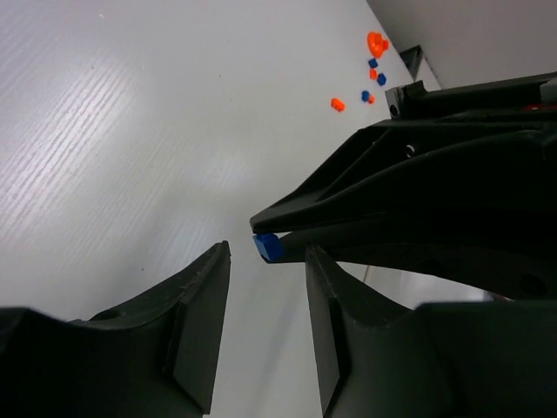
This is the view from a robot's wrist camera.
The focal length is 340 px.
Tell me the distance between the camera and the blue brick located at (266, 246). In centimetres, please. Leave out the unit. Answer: 15.8
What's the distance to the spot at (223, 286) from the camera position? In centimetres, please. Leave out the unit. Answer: 14.0
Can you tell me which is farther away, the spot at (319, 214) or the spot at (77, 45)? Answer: spot at (77, 45)
